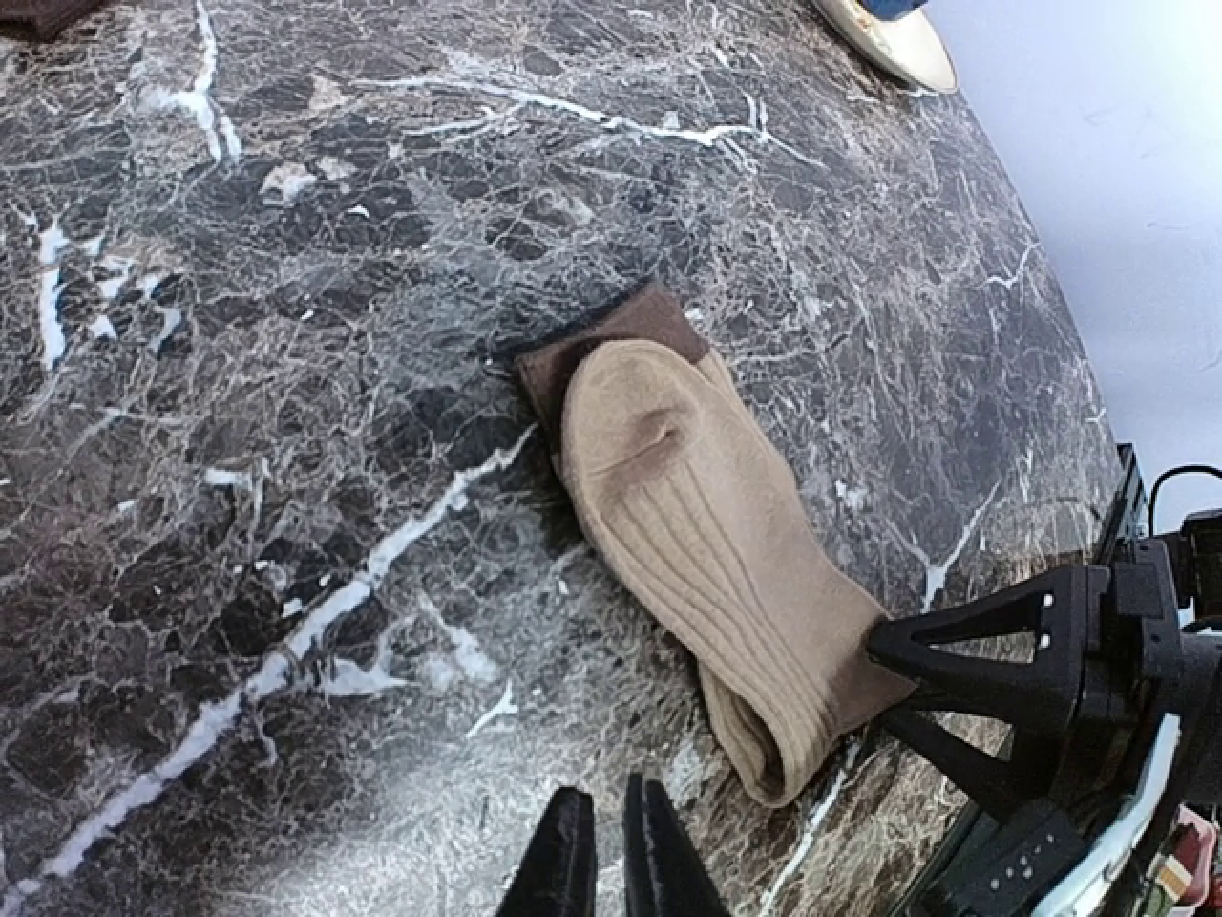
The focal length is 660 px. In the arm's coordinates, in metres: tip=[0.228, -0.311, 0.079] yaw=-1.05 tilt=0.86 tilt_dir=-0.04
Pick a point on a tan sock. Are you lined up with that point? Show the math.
Tan sock: at (684, 495)
Where the gripper would land if it went straight down: (455, 743)
Offset right in the image ≈ 0.061 m
Offset up in the image ≈ 0.066 m
Image right, in the arm's axes = (cos(yaw), sin(yaw)) = (cos(-1.05), sin(-1.05)) = (0.498, -0.867)
Image up, in the arm's axes = (-sin(yaw), cos(yaw)) = (0.867, 0.498)
Move = offset right · image right + offset up · image up = 0.061 · (0.498, -0.867) + 0.066 · (0.867, 0.498) = (0.088, -0.020) m
Target = tip + move = (0.228, -0.311) + (0.088, -0.020) = (0.316, -0.331) m
Length of the move = √(0.088² + (-0.020)²) = 0.090 m
Lined up (within 0.02 m)? 0.090 ≥ 0.02, so no
